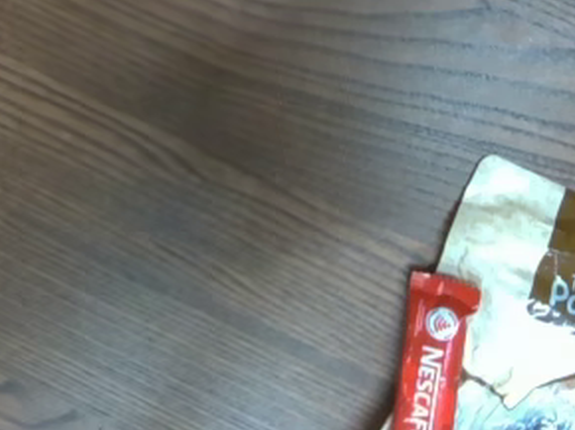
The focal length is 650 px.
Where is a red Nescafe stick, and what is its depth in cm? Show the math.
Location: (441, 296)
Edges: (400, 386), (455, 394)
Apparent size = √((455 - 400)² + (394 - 386)²) = 56 px
True size ≈ 2.6 cm
Distance = focal length × true size / apparent size = 650 × 2.6 / 56 = 30.2 cm
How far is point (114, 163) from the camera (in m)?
0.33
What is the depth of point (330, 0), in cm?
31.1
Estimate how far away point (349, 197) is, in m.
0.32
